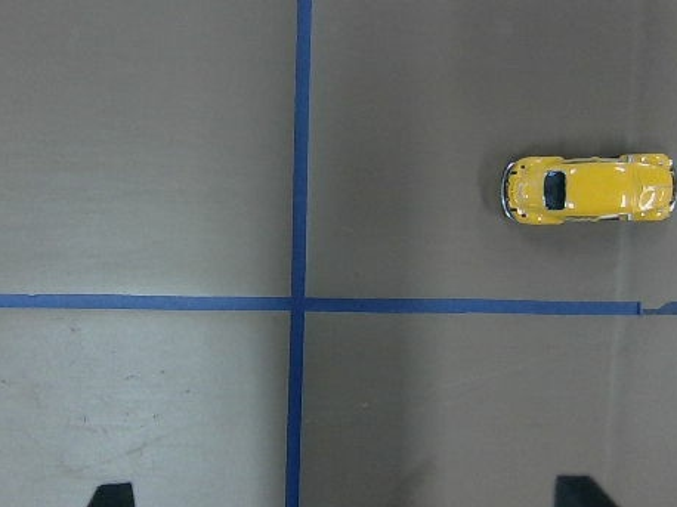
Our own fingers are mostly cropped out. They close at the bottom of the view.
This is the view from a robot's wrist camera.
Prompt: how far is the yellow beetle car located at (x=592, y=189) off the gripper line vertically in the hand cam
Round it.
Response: Move 6 cm up.

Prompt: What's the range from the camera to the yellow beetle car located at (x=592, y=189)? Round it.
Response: The camera is 46 cm from the yellow beetle car located at (x=592, y=189).

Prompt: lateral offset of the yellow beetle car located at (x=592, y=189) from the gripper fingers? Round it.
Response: Estimate: 19 cm right.

